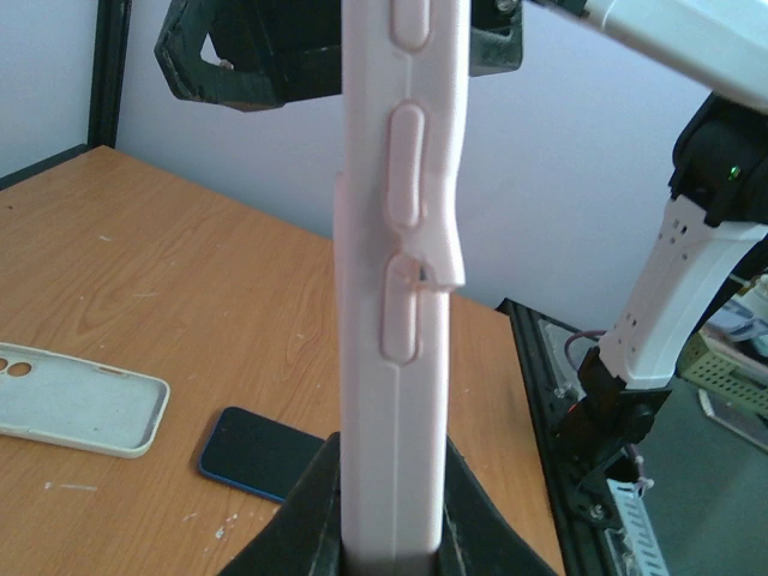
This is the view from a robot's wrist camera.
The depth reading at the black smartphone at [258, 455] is 16 inches.
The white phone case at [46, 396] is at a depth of 15 inches.
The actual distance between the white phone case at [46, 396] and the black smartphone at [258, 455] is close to 7 inches.
